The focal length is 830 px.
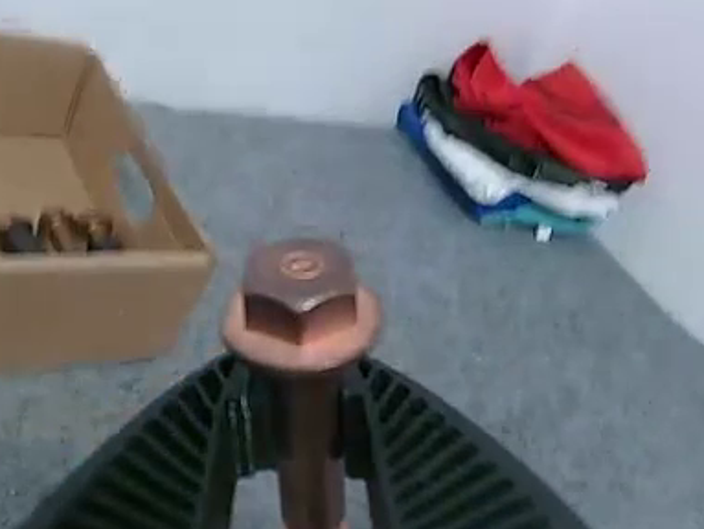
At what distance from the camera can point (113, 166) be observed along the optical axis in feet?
1.533

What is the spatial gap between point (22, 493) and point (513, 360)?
32.9 cm

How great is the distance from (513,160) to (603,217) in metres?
0.131

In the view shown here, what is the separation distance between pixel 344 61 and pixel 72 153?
0.256m

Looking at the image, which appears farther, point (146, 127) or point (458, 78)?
point (458, 78)

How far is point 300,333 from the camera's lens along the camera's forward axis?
111mm

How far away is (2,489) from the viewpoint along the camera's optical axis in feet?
1.080

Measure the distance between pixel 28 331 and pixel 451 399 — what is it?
0.248 m

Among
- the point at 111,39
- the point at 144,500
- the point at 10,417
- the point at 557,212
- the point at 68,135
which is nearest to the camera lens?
the point at 144,500

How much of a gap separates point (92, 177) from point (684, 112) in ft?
1.635

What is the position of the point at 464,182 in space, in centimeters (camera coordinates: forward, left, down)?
(67.6, -9.2, -6.7)

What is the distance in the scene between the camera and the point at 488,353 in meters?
0.553

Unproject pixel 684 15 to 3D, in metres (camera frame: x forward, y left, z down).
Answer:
(0.705, -0.285, -0.213)

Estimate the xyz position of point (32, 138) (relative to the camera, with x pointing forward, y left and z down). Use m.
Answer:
(0.501, 0.194, -0.076)

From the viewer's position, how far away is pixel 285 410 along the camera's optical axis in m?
0.122

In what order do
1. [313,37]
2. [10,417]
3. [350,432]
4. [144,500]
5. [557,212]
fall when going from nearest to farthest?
[144,500] → [350,432] → [10,417] → [313,37] → [557,212]

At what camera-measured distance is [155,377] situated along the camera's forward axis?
0.406 metres

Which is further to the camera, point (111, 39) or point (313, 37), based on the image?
point (313, 37)

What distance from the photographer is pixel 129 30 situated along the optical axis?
21.49 inches

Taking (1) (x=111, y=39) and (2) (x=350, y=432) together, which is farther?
(1) (x=111, y=39)

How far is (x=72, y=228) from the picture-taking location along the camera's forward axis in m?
0.439

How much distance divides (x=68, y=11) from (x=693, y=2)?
1.659 ft

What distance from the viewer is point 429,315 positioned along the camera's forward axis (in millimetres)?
554
